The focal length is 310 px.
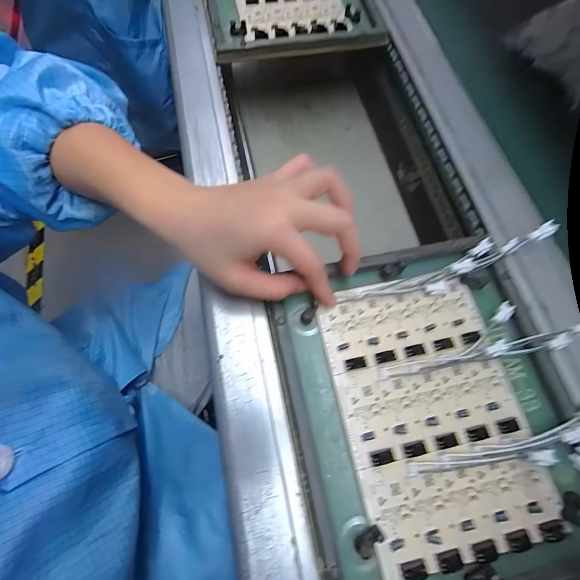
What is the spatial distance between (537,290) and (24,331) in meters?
0.415

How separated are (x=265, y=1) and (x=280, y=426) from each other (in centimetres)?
48.4

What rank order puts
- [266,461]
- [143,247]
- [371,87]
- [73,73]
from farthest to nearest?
[143,247], [371,87], [73,73], [266,461]

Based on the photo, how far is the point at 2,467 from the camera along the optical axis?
0.627ft

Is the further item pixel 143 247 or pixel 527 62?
pixel 143 247

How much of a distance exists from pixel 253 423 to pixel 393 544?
0.387 ft

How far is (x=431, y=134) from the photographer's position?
0.332 m

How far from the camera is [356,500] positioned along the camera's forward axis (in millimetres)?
213

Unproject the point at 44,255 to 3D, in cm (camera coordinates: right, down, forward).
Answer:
(-82.4, -11.4, 105.4)

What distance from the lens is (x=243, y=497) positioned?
0.665ft

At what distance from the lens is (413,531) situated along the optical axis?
0.206m

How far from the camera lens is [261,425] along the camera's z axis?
0.219 m

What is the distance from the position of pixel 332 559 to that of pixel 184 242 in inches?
8.77

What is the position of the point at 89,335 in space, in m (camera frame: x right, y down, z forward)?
(-0.264, 0.061, 0.414)

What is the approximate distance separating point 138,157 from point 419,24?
0.402 meters

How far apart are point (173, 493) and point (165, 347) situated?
0.175 meters

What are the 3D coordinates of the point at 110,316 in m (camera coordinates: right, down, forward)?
(-0.246, 0.036, 0.431)

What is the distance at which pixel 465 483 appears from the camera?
0.216m

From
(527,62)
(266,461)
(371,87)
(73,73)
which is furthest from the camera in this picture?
(371,87)

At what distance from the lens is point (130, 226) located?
1.140 m

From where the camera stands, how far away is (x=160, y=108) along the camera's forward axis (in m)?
0.788

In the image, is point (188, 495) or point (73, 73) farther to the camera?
point (188, 495)

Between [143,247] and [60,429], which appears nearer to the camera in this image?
[60,429]
